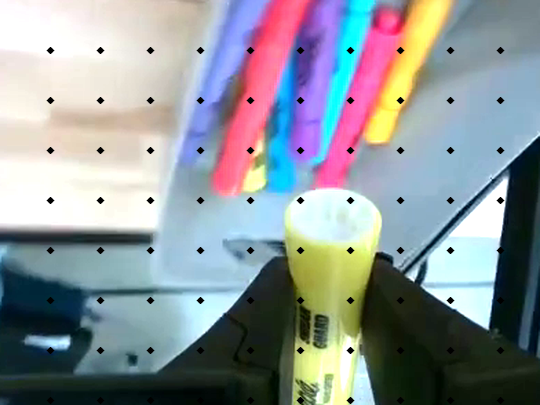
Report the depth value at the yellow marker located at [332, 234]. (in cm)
Approximately 8.6 cm
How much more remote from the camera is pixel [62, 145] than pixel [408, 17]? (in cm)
Approximately 5.1 cm
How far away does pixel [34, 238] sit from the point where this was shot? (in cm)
Approximately 31.6 cm
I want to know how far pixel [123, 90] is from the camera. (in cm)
Approximately 23.1 cm
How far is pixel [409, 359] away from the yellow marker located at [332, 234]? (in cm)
Approximately 2.6 cm
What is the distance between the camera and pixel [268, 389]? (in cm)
Approximately 5.0 cm
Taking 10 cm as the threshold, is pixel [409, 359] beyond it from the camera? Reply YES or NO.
NO
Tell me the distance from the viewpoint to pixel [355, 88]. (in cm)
Approximately 22.6 cm
